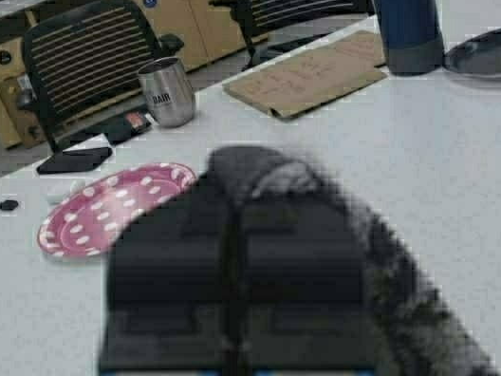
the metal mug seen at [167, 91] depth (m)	0.95
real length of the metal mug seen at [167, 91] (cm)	12
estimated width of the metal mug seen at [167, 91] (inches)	3
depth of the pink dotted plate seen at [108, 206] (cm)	80
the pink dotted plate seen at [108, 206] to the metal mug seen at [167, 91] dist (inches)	9
